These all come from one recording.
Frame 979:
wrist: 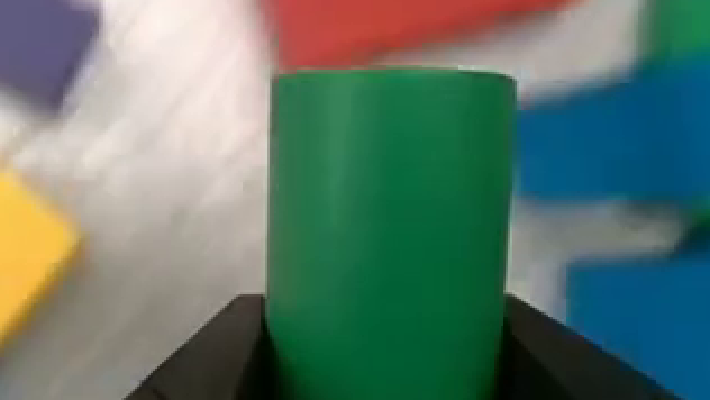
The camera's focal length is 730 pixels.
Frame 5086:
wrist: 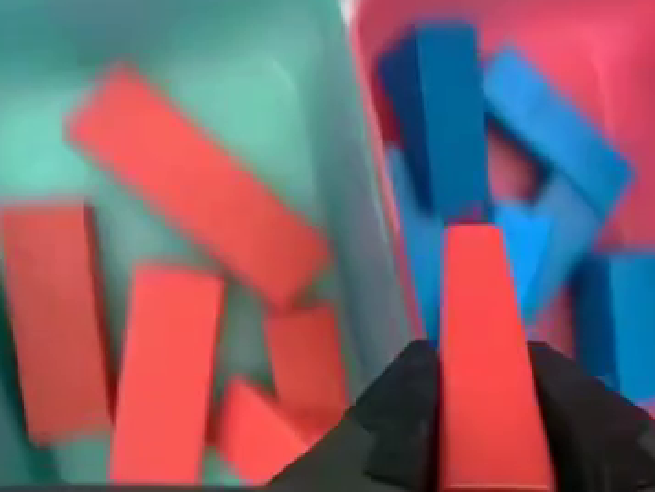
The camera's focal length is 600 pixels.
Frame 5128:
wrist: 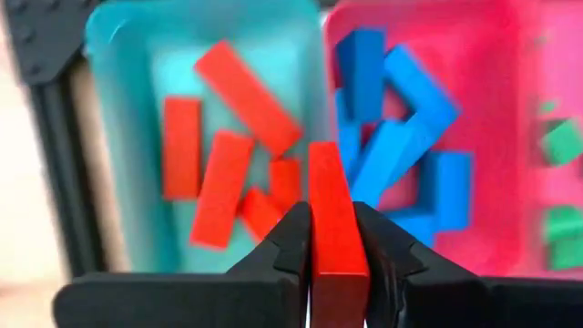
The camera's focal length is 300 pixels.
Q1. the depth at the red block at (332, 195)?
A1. 3.8 inches

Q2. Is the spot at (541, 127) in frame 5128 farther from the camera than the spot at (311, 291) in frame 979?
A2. yes

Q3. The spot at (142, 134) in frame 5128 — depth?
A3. 8.1 inches

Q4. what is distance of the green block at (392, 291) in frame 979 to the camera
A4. 3.1 inches

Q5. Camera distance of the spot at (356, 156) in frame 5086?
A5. 6.8 inches

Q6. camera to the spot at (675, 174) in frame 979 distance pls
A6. 6.3 inches

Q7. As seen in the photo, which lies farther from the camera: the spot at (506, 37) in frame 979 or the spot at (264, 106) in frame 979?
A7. the spot at (506, 37) in frame 979

